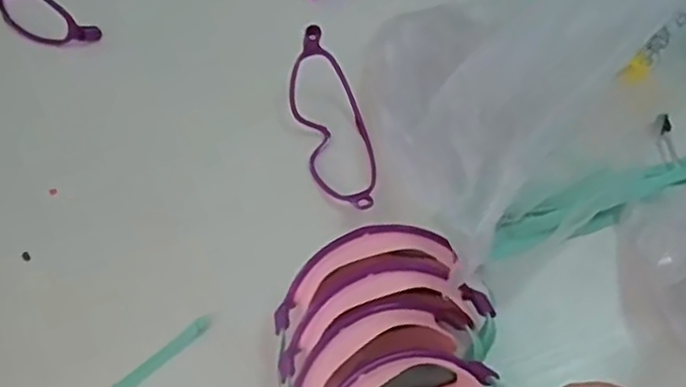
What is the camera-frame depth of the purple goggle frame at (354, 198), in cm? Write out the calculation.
Edge pixels: (306, 27), (363, 209)
Real span across the view ≈ 16.3 cm
Apparent span = √((363 − 306)² + (209 − 27)²) = 191 px
Focal length ≈ 700 px
Distance = focal length × real span / apparent span = 700 × 16.3 / 191 = 59.7 cm
